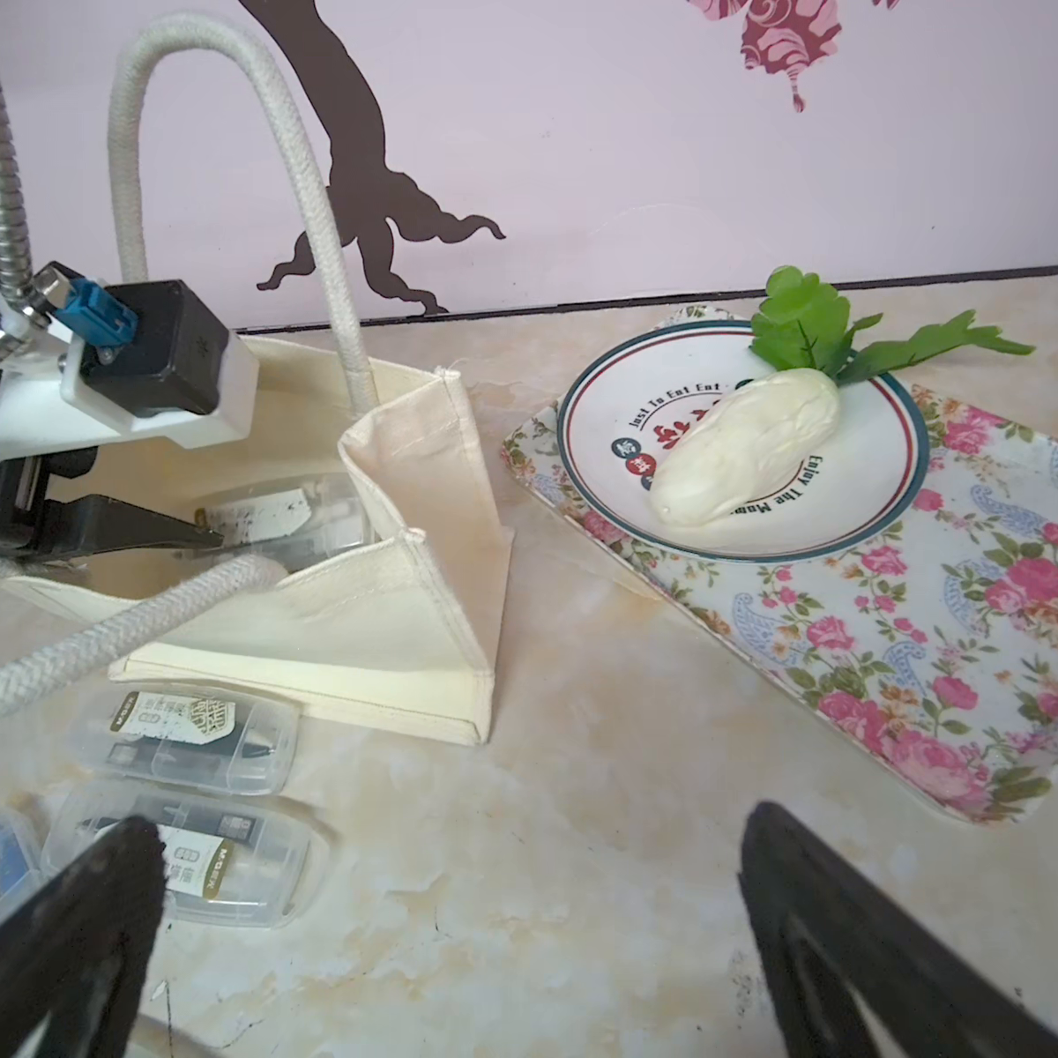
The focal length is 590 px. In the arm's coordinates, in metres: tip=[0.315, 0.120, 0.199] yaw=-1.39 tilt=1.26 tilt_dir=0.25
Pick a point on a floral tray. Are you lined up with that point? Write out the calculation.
Floral tray: at (958, 637)
Where the gripper would land if lowered vertically: (555, 1024)
Offset right in the picture ~ 0.206 m
Offset up in the picture ~ 0.129 m
Picture right, in the arm's axes = (cos(yaw), sin(yaw)) = (cos(-1.39), sin(-1.39)) = (0.180, -0.984)
Picture up, in the arm's axes = (-sin(yaw), cos(yaw)) = (0.984, 0.180)
Move = offset right * picture right + offset up * picture up = 0.206 * (0.180, -0.984) + 0.129 * (0.984, 0.180) = (0.164, -0.179) m
New position = tip + move = (0.315, 0.120) + (0.164, -0.179) = (0.479, -0.059) m
Length of the move = sqrt(0.164**2 + (-0.179)**2) = 0.243 m
Lined up (within 0.02 m)? 0.243 >= 0.02, so no
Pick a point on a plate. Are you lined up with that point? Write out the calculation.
Plate: at (659, 380)
Where the gripper would land if lowered vertically: (555, 1024)
Offset right in the picture ~ 0.113 m
Offset up in the picture ~ 0.324 m
Picture right, in the arm's axes = (cos(yaw), sin(yaw)) = (cos(-1.39), sin(-1.39)) = (0.180, -0.984)
Picture up, in the arm's axes = (-sin(yaw), cos(yaw)) = (0.984, 0.180)
Move = offset right * picture right + offset up * picture up = 0.113 * (0.180, -0.984) + 0.324 * (0.984, 0.180) = (0.339, -0.053) m
New position = tip + move = (0.315, 0.120) + (0.339, -0.053) = (0.654, 0.067) m
Length of the move = sqrt(0.339**2 + (-0.053)**2) = 0.343 m
Lined up (within 0.02 m)? 0.343 >= 0.02, so no
